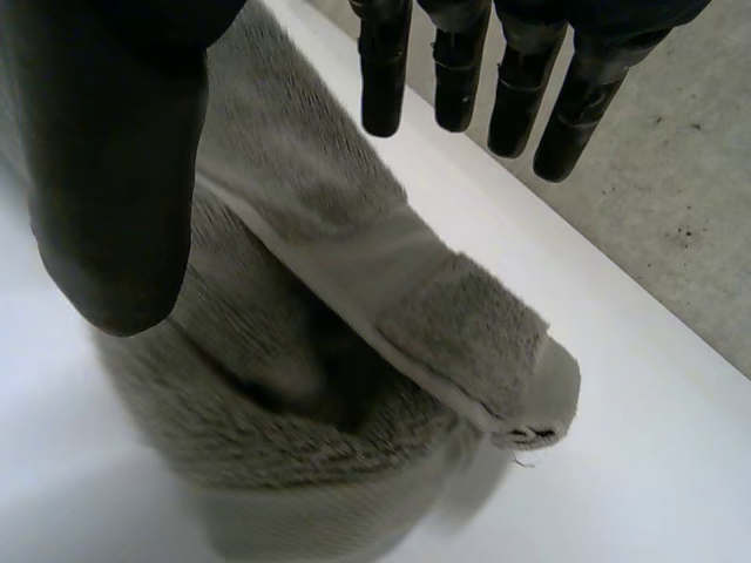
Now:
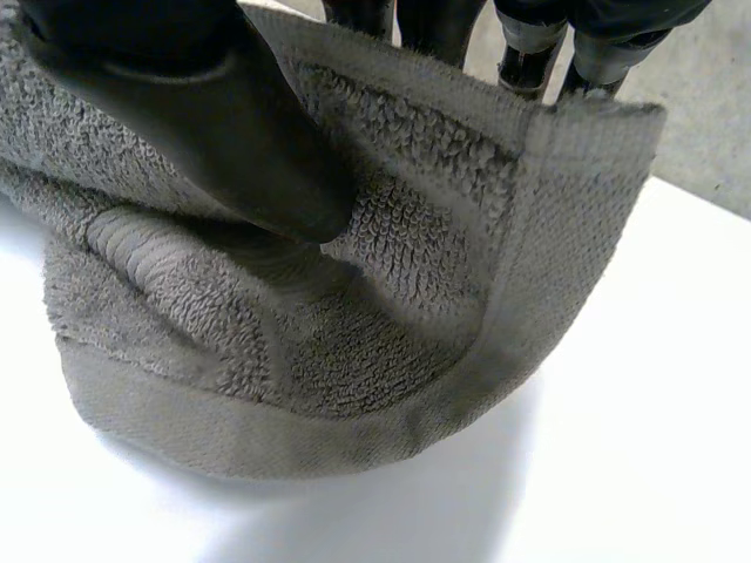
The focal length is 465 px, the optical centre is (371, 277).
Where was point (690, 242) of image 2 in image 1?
out of view
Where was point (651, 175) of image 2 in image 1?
[722, 357]
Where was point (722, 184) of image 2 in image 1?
out of view
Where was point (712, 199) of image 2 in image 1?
out of view
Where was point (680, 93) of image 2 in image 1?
out of view
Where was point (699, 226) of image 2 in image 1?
out of view
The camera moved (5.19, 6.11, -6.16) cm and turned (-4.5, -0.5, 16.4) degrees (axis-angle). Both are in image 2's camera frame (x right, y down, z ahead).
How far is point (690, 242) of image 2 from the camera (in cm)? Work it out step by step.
In image 1: out of view, so can't triangulate
Estimated depth ≈ 46.0 cm
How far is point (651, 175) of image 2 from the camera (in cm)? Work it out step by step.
In image 1: (722, 357)
Lens distortion: small
With the camera's turn undone = (722, 357) rotated by (4.5, 0.5, -16.4) degrees = (731, 218)
Shift in x = 731 − 651 = 80 px
Pixels from centre = 731 − 371 = 360 px
Depth = (focal length × move right − pixels from centre × move ahead) ÷ shift = (465 × 5.19 − 360 × (-6.16)) ÷ 80 = (2413.35 − (-2217.6)) ÷ 80 = 4630.95 ÷ 80 = 57.9 cm
